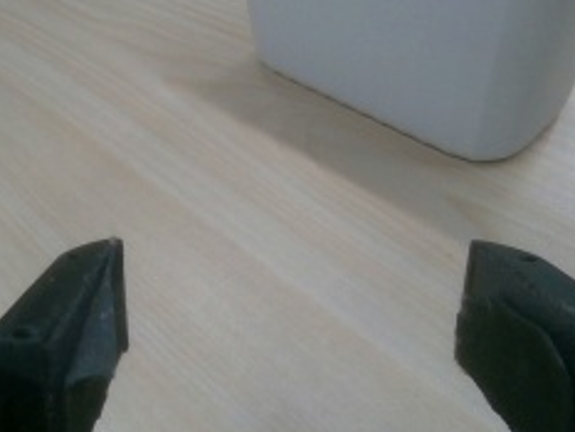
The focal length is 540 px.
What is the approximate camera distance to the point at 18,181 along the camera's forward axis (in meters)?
0.239

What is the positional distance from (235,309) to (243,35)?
0.577ft

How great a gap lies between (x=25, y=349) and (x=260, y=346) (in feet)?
0.399

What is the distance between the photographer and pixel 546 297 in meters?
0.079

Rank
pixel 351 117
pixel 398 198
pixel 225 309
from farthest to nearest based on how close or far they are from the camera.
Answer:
pixel 351 117
pixel 398 198
pixel 225 309

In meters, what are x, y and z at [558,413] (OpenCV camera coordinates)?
(0.036, 0.027, 0.074)

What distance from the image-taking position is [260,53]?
0.889 feet

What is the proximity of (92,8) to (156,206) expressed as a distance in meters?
0.186

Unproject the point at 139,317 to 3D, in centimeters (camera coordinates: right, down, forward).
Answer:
(-5.3, 3.6, 18.8)

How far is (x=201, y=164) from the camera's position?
237 millimetres

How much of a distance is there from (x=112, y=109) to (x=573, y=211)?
8.27 inches

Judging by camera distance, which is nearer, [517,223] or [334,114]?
[517,223]

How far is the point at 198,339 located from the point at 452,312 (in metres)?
0.086

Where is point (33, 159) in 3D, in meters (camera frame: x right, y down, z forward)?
(-0.122, -0.027, 0.248)

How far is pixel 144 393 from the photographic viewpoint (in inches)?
6.67

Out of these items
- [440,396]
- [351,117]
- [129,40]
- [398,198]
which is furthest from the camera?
[129,40]

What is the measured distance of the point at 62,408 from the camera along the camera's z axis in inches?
2.55

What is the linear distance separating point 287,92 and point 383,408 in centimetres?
15.9

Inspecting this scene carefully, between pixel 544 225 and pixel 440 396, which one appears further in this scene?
pixel 544 225

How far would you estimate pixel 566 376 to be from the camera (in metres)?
0.073

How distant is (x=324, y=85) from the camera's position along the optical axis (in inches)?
9.87

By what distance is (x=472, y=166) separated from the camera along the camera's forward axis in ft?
0.737

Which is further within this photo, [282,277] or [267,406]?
[282,277]
